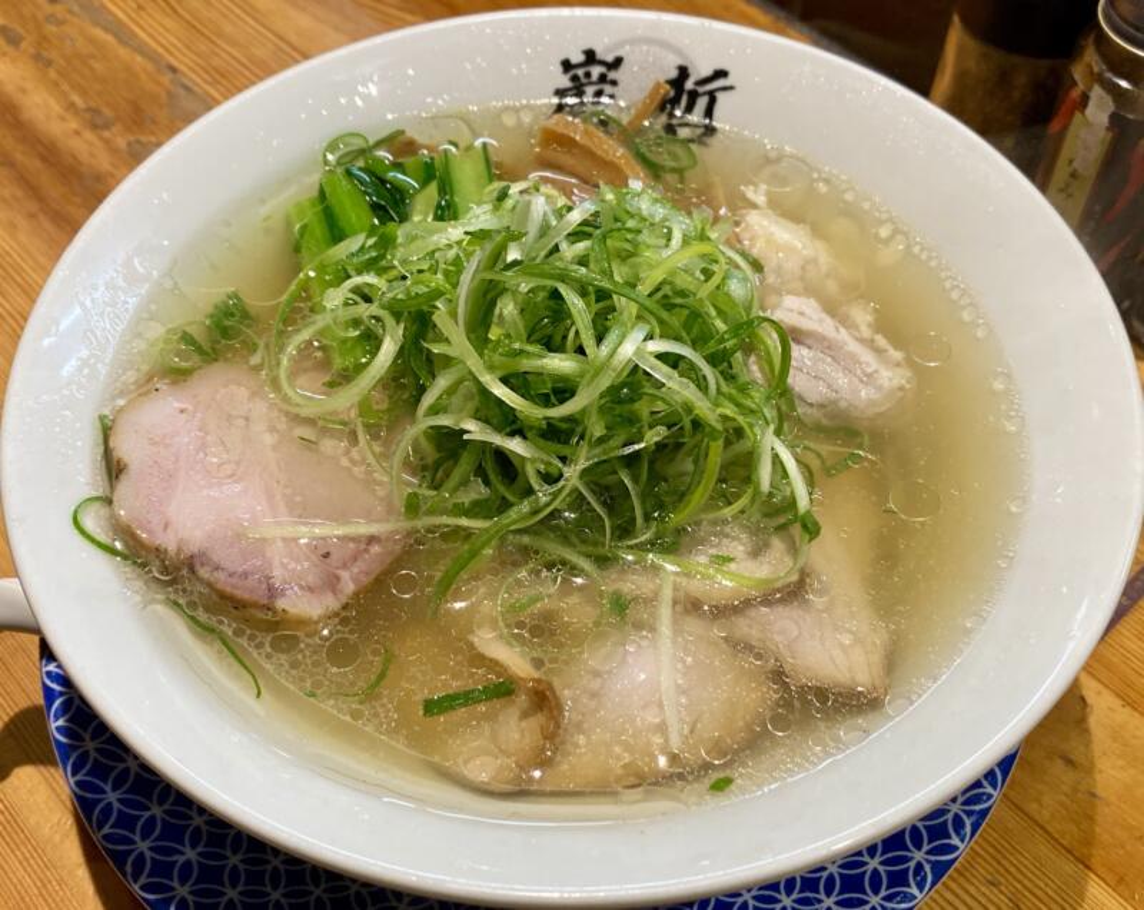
The chashu pork slice at pixel <239, 490> sits 27.5 cm from the camera.
distance from the shredded green onion at pixel <556, 375> to the chashu pork slice at pixel <239, 490> is roughly 6.3 cm
The depth of the shredded green onion at pixel <556, 375> is 25.9 cm.
A straight line from the spot at <20, 677> to the spot at <303, 296> would be 9.1 cm long.
The direct distance between the spot at <1068, 415> and the spot at <399, 598> works out to 12.4 cm.
The distance between the camera and the spot at <399, 598> comes out to 27.7 cm.
